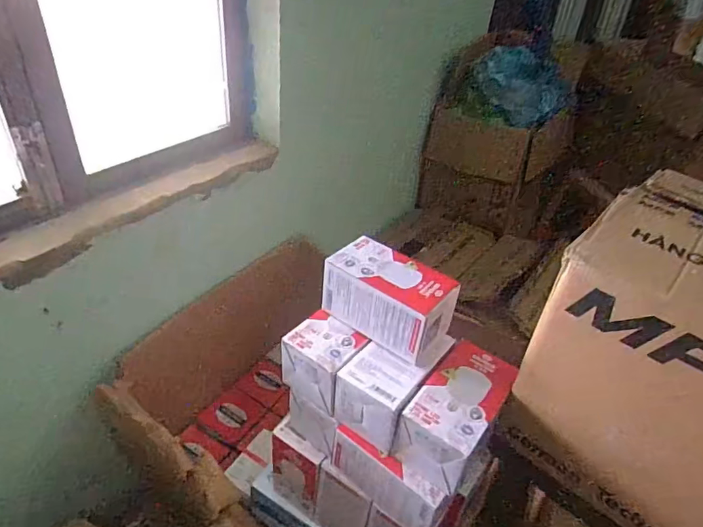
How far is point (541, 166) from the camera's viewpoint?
1.576 metres

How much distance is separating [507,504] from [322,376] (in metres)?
0.298

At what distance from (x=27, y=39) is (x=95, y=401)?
597mm

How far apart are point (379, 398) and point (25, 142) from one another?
622mm

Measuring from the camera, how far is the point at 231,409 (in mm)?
1162

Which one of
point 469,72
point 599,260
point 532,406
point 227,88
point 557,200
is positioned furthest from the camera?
point 469,72

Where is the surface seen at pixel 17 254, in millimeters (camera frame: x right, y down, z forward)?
(-468, -12, 675)

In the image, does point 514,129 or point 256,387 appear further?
point 514,129

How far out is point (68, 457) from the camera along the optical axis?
33.21 inches

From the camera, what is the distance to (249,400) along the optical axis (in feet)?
3.871

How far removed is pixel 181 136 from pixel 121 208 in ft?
0.806

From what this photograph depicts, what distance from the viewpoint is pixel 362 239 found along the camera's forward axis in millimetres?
655

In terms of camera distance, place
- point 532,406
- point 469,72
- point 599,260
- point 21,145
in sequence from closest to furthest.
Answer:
point 599,260 < point 532,406 < point 21,145 < point 469,72

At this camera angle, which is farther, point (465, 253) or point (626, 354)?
point (465, 253)

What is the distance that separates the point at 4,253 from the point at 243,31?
593mm

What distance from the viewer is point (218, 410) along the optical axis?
1164 mm

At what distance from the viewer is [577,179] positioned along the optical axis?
1464 millimetres

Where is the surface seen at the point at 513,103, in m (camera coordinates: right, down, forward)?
(0.537, -0.533, 1.602)

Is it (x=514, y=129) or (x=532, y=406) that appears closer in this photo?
(x=532, y=406)

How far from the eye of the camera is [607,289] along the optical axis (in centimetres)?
44.3

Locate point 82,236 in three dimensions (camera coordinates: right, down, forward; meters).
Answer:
(-0.410, -0.041, 0.737)

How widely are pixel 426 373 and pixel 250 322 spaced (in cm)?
71.4

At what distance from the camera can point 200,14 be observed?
2.968 ft
